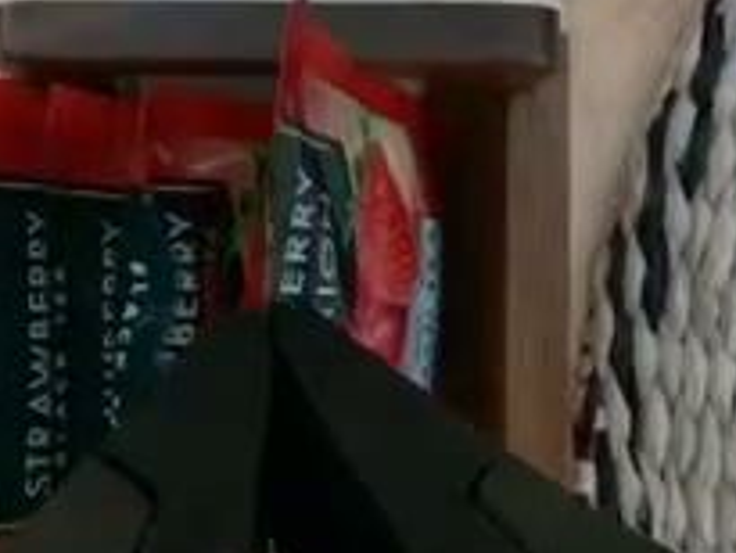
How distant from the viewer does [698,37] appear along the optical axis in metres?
0.198

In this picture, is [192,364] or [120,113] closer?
[192,364]

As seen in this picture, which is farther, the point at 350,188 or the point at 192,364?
the point at 350,188

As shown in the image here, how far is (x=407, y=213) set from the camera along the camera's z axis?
14.1 cm

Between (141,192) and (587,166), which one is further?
(587,166)

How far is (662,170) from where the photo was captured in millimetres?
197

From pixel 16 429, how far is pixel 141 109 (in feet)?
0.129

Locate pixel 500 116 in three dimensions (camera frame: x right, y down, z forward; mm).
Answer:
(16, -20, 149)

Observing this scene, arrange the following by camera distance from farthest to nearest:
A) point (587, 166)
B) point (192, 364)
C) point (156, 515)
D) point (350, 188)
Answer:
1. point (587, 166)
2. point (350, 188)
3. point (192, 364)
4. point (156, 515)

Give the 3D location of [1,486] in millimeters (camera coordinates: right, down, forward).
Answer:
(-40, 23, 125)

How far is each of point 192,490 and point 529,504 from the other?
0.020m

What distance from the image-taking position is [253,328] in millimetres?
101

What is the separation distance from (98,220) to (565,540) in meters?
0.078

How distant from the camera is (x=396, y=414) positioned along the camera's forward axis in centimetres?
8.4

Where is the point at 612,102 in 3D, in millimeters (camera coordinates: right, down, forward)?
(39, -29, 198)

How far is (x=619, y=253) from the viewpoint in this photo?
197 millimetres

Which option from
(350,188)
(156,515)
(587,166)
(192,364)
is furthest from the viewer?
(587,166)

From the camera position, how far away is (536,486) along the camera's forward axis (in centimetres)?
7.5

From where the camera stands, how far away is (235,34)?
13.4cm

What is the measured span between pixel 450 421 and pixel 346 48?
62mm

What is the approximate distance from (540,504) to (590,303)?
12.8 centimetres

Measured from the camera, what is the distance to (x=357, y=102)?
133 mm

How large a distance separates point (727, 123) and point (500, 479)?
137 mm
